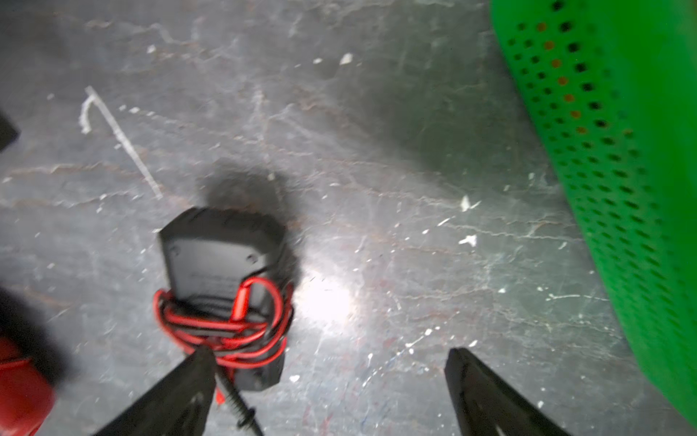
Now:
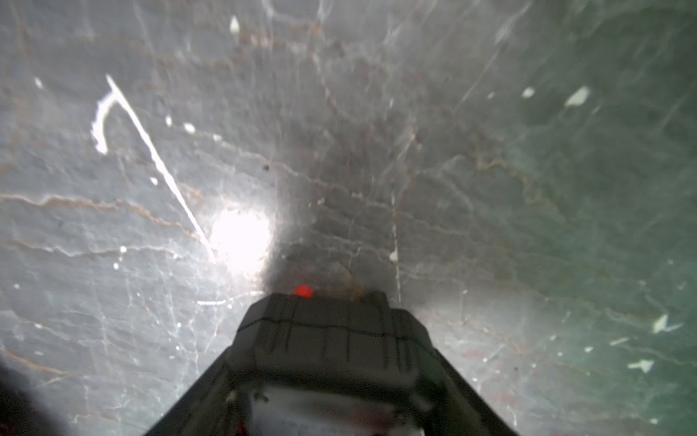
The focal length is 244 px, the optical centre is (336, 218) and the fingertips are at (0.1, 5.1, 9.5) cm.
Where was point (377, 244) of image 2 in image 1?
[259, 169]
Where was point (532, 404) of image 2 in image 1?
[405, 287]
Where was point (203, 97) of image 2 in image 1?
[139, 91]
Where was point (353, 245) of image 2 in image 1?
[244, 172]
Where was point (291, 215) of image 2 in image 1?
[202, 157]
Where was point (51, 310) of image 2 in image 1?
[59, 251]
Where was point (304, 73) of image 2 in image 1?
[192, 69]
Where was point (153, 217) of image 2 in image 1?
[119, 170]
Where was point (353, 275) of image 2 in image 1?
[249, 195]
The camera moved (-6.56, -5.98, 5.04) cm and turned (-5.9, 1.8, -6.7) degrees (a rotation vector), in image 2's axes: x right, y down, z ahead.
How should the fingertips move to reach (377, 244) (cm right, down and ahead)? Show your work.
Same point in image 1: (259, 169)
Lens distortion: small
Without the rotation = (259, 169) rotated by (5.9, -1.8, 6.7) degrees = (256, 132)
Disparity in x = 256 - 377 = -121 px
Pixels from centre = 256 - 336 = -80 px
Depth = (focal length * move right - pixels from centre * move ahead) / disparity = (244 * (-6.56) - (-80) * 5.04) / (-121) = (-1600.64 - (-403.2)) / (-121) = -1197.44 / (-121) = 9.9 cm
Right of the camera = (x - centre x) * depth / focal length = (377 - 336) * 9.9 / 244 = 1.7 cm
Down from the camera = (y - centre y) * depth / focal length = (244 - 218) * 9.9 / 244 = 1.1 cm
Offset = (right, down, depth) - fingertips = (1.7, 1.1, 9.9) - (0.1, 5.1, 9.5) = (1.6, -4.0, 0.4) cm
Would closing now pinch that exact spot? no
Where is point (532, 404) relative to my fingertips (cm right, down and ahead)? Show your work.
Same point in image 1: (405, 287)
Lens distortion: small
Without the rotation = (405, 287) rotated by (5.9, -1.8, 6.7) degrees = (388, 267)
Disparity in x = 388 - 532 = -144 px
Pixels from centre = 388 - 336 = 52 px
Depth = (focal length * move right - pixels from centre * move ahead) / disparity = (244 * (-6.56) - 52 * 5.04) / (-144) = (-1600.64 - 262.08) / (-144) = -1862.72 / (-144) = 12.9 cm
Right of the camera ≈ 10.4 cm
Down from the camera ≈ 9.2 cm
Offset = (right, down, depth) - fingertips = (10.4, 9.2, 12.9) - (0.1, 5.1, 9.5) = (10.3, 4.1, 3.4) cm
Would closing now pinch that exact spot? no
